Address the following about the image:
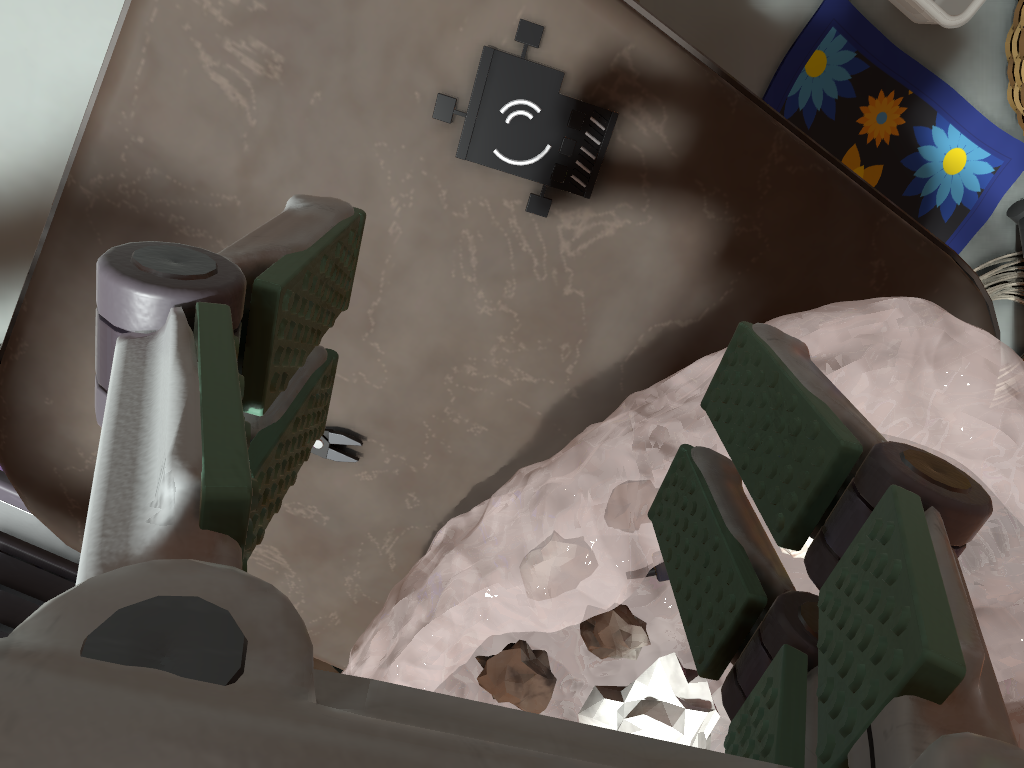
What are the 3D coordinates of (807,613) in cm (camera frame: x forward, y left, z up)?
(10.5, -4.6, -3.6)

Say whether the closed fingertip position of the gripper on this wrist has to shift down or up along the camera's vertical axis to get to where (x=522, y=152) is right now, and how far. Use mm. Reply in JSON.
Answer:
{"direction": "up", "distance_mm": 102}

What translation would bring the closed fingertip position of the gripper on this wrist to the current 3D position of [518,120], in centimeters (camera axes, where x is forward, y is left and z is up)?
(14.9, -0.1, 11.4)

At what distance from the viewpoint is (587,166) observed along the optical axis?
286 mm

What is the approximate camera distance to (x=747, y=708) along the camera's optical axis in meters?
0.100

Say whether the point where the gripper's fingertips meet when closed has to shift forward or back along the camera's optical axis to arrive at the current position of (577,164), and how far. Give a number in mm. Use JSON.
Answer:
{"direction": "forward", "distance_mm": 157}

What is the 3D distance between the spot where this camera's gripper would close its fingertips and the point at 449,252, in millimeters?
189

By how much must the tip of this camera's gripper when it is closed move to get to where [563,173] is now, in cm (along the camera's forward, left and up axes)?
(15.7, -2.0, 9.4)

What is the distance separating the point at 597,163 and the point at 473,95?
58 mm

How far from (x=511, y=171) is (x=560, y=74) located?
42 millimetres

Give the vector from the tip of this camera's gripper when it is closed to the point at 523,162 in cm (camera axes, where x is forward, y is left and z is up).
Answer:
(15.5, -0.3, 9.8)

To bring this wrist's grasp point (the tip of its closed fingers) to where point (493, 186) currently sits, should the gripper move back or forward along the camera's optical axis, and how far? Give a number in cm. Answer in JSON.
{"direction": "forward", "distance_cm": 16.3}

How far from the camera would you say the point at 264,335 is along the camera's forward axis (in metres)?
0.088

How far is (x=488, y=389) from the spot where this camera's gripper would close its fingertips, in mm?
205

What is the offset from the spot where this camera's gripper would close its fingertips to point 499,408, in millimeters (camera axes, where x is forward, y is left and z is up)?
(209, 8, -8)

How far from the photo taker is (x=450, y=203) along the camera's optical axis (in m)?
0.295

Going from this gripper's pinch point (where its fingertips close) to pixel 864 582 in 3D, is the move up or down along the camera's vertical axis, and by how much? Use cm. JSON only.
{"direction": "down", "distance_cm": 1.8}

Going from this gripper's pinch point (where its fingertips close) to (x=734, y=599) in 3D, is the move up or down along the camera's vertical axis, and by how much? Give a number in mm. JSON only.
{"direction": "down", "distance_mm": 31}

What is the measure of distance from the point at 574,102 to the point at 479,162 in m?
0.046

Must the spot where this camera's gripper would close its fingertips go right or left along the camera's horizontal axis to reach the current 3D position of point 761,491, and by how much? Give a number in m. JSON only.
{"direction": "right", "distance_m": 0.039}
